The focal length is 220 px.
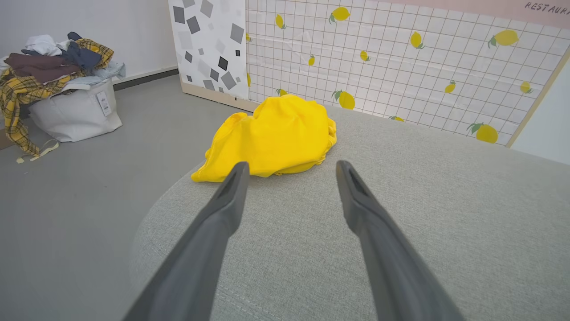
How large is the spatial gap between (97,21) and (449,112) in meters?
1.908

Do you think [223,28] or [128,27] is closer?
[223,28]

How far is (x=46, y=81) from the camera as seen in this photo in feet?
2.558

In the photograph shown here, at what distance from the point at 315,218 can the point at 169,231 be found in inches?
7.06

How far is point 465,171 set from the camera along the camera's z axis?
339 millimetres

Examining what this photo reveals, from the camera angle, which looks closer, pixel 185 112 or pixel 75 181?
pixel 75 181

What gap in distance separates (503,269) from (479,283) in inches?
1.47

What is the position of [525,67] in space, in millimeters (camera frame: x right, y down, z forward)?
(825, -287, 698)

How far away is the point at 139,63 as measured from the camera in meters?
1.506

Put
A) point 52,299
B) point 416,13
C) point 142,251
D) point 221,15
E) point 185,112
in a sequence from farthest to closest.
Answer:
point 185,112, point 221,15, point 416,13, point 52,299, point 142,251

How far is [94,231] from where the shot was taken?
624 millimetres

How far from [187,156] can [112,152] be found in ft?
1.105

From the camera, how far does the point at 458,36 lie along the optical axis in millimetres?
741

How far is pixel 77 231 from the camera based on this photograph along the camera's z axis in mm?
619

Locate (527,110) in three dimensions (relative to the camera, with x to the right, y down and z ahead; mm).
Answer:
(885, -148, 748)

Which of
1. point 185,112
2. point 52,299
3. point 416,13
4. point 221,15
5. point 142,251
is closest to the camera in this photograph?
point 142,251

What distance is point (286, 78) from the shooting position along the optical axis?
3.585 ft

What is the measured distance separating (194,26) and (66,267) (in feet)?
3.852

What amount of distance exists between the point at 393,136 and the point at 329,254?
29.0 cm

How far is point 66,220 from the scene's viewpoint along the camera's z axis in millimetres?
648

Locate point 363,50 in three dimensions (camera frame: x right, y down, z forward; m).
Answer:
(0.324, -0.417, 0.890)

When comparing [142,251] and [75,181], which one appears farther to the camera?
[75,181]

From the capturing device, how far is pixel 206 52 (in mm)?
1213
